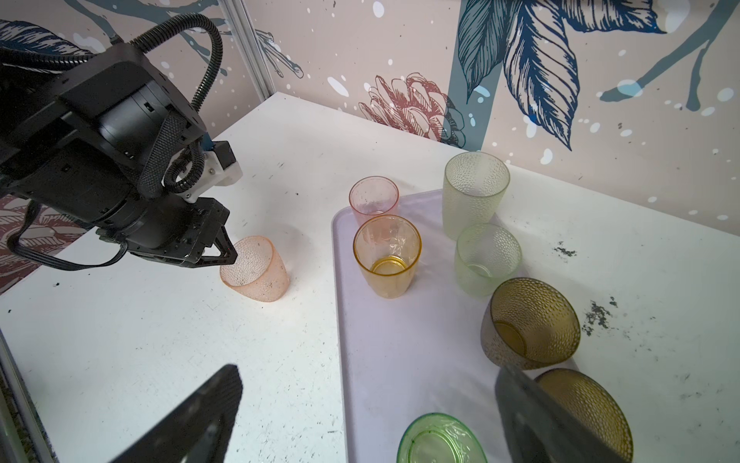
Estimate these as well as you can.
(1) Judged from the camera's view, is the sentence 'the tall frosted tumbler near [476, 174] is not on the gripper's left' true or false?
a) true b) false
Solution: a
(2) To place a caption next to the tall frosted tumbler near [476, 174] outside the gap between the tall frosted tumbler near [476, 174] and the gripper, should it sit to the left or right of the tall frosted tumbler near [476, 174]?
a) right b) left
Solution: a
